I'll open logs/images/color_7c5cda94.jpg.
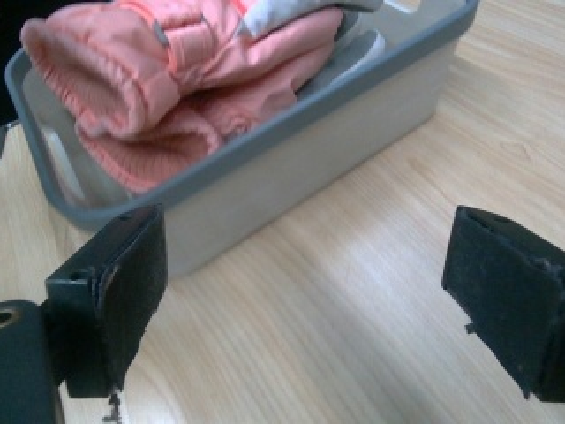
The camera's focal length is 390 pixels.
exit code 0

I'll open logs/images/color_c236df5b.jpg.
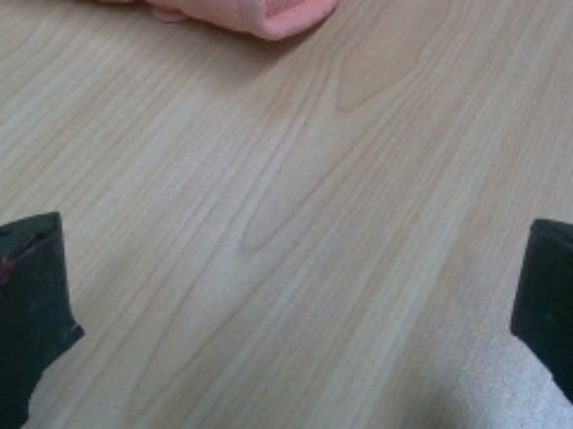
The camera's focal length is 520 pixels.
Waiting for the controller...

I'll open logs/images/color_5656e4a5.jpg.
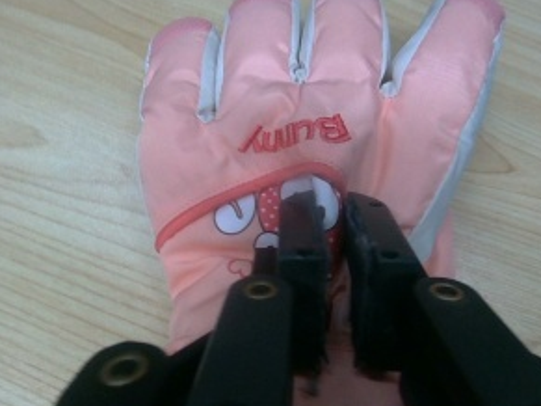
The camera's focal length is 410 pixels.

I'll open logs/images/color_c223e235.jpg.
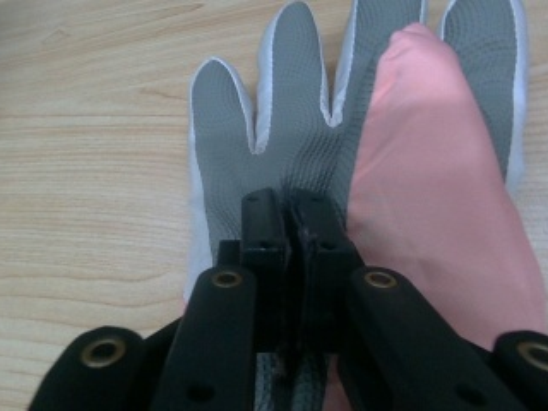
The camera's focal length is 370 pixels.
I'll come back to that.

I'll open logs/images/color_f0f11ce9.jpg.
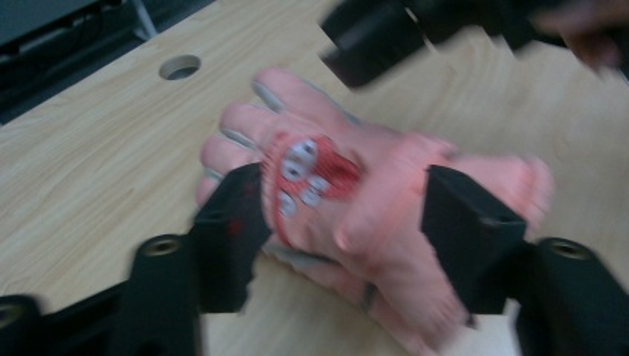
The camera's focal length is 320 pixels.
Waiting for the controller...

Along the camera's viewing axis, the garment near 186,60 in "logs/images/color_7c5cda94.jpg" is 18.2 cm out.
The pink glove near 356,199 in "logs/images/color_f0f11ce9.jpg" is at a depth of 14.9 cm.
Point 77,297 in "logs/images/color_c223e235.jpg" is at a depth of 14.5 cm.
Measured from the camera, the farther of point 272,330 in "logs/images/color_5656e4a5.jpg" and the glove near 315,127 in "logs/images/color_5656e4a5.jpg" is the glove near 315,127 in "logs/images/color_5656e4a5.jpg".
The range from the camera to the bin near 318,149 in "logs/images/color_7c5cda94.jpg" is 22.3 cm.
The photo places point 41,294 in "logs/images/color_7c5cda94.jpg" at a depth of 25.0 cm.
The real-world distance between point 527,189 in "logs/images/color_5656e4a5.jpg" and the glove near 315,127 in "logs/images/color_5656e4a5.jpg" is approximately 9.9 cm.
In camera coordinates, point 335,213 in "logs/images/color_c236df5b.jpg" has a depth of 14.7 cm.
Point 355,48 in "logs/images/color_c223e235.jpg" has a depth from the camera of 13.3 cm.
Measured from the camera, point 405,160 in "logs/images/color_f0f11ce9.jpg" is 14.9 cm away.
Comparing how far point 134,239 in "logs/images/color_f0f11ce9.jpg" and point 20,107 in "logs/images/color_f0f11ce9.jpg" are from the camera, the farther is point 20,107 in "logs/images/color_f0f11ce9.jpg".
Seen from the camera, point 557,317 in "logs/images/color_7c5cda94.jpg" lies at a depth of 6.6 cm.
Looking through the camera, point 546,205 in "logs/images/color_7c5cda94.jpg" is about 23.8 cm away.
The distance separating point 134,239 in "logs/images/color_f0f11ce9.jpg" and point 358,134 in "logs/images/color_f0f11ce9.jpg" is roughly 19.1 cm.
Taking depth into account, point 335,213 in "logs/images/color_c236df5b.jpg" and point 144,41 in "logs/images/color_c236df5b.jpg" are 10.5 cm apart.
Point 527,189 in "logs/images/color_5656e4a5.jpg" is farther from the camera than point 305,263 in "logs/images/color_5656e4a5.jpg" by 7.4 cm.
